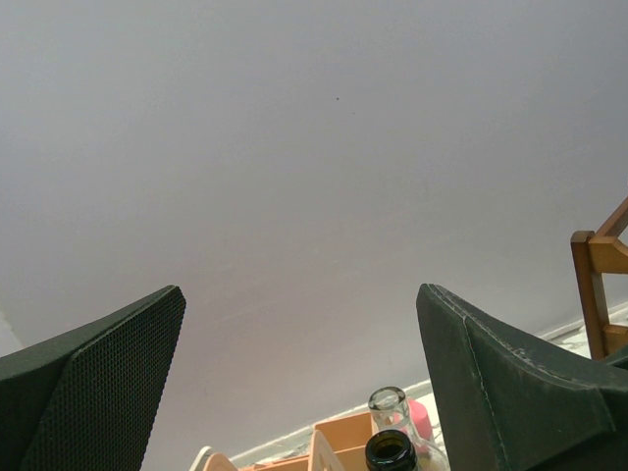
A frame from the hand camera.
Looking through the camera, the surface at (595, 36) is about 635 mm away.
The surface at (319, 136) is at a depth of 616 mm.
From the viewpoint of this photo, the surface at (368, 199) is 647 mm away.
